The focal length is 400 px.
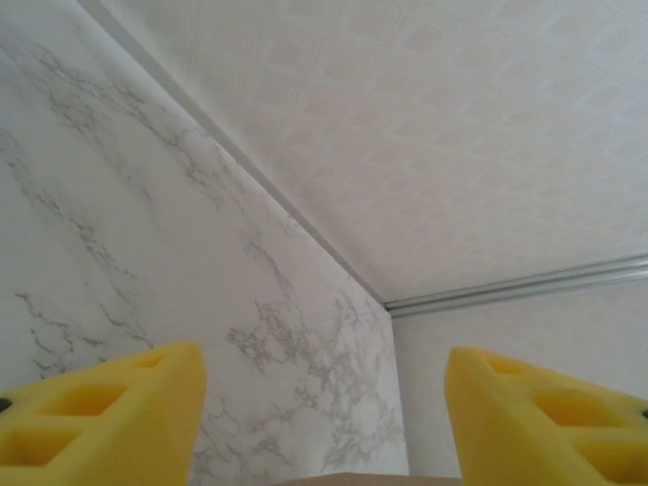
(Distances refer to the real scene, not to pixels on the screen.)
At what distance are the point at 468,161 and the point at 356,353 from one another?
31.2cm

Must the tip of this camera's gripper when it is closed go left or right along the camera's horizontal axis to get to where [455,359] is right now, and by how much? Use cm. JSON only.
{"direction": "right", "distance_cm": 3.0}

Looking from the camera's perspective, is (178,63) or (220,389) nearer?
(220,389)

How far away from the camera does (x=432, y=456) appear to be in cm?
75.0

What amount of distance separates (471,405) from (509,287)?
0.803 m

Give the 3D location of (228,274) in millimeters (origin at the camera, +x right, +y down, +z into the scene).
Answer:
(-78, 28, 328)

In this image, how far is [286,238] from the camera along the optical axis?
44.6cm

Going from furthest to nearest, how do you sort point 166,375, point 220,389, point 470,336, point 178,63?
point 470,336 → point 178,63 → point 220,389 → point 166,375

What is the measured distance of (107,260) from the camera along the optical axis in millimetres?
223

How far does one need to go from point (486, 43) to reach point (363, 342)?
45.2cm

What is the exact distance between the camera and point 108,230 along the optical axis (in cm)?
22.8

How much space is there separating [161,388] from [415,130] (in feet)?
1.253

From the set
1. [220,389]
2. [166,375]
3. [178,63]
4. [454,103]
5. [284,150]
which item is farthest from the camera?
[284,150]

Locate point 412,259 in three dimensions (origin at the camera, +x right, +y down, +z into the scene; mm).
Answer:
(158, 32, 697)

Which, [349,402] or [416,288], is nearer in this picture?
[349,402]

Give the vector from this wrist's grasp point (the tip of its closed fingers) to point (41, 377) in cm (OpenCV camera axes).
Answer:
(-12.8, 3.1, 8.1)

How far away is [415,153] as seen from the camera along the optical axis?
1.438ft

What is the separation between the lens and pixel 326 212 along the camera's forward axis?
0.549 m

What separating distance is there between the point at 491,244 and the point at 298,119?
1.360 feet

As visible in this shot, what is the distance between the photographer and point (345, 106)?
1.235 ft

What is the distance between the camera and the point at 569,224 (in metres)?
0.591

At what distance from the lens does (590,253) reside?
2.267 ft

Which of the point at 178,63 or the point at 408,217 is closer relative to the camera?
the point at 178,63

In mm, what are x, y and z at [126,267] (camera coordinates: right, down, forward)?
(-116, 16, 233)

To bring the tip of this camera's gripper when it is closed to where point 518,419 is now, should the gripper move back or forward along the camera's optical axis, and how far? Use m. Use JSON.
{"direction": "back", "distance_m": 0.033}

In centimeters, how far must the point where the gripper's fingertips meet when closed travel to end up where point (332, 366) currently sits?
41.2

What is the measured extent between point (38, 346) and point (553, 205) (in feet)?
1.902
